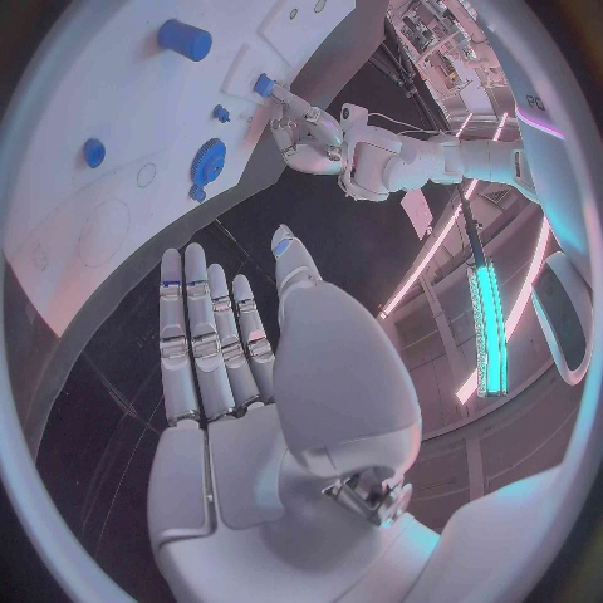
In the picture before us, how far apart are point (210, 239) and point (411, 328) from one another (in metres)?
3.082

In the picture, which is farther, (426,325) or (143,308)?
(426,325)

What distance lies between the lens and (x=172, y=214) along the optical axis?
0.659 feet

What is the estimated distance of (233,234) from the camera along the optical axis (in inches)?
34.86

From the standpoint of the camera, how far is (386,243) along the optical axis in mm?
995

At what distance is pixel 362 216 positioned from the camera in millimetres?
937

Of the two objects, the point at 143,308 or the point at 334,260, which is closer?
the point at 143,308

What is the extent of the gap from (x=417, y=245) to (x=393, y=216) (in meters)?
0.280

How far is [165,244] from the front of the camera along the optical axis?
0.231 m

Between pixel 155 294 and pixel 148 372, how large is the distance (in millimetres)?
268

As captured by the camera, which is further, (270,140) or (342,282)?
(342,282)

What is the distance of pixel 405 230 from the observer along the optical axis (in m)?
0.976

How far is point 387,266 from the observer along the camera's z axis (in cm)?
104.2

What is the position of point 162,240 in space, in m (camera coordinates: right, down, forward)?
(-0.214, -0.079, 0.217)

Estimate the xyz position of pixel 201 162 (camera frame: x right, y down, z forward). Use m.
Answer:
(-0.123, -0.146, 0.173)

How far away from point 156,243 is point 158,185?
92 millimetres

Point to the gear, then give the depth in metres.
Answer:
(206, 162), 0.180 metres

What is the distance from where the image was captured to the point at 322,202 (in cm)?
88.7
